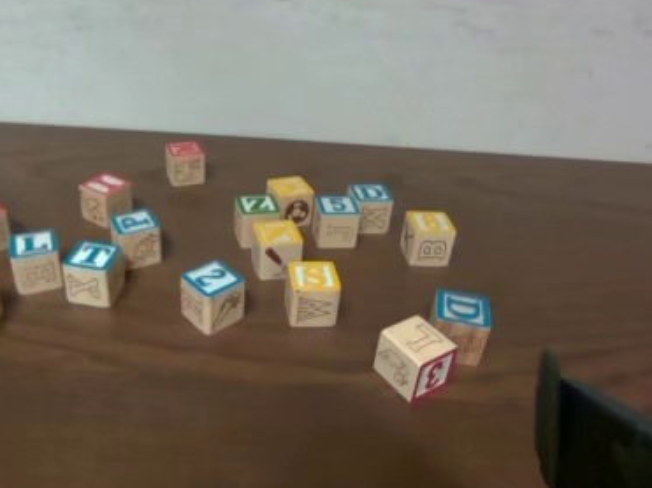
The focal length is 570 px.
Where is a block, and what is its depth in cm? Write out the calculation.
Position in the image: (413, 364)
Edge pixels: (386, 328), (443, 385)
Size in pixels = √((443 − 386)² + (385 − 328)²) = 81 px
Real size ≈ 4.5 cm
Distance = focal length × real size ÷ size in pixels = 570 × 4.5 ÷ 81 = 31.7 cm
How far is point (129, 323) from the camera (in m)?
0.356
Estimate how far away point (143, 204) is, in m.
0.483
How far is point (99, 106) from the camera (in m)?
0.607
